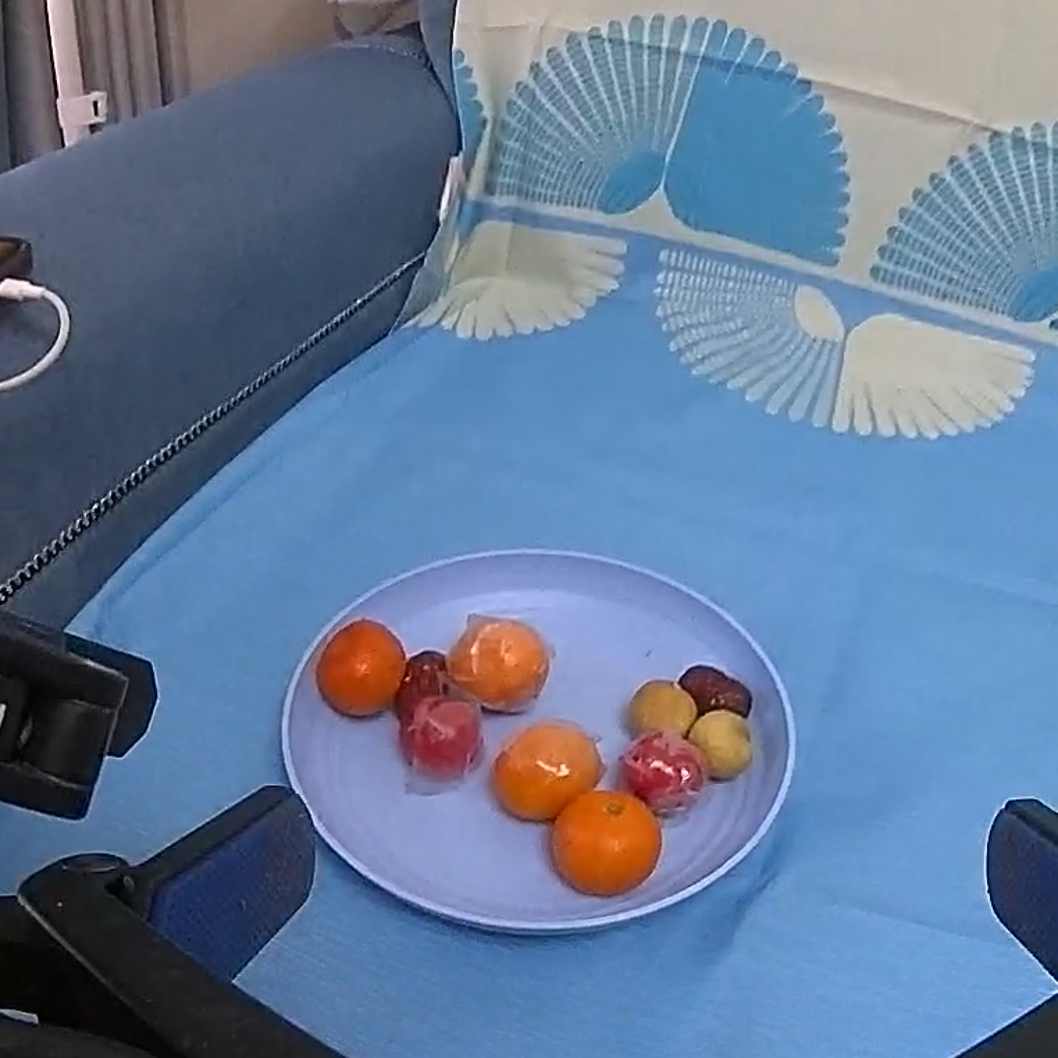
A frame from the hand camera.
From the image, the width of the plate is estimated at 198 millimetres.
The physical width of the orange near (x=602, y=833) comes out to 39 millimetres.
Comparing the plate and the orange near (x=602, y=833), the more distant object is the plate.
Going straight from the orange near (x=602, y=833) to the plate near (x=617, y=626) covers 131 millimetres.
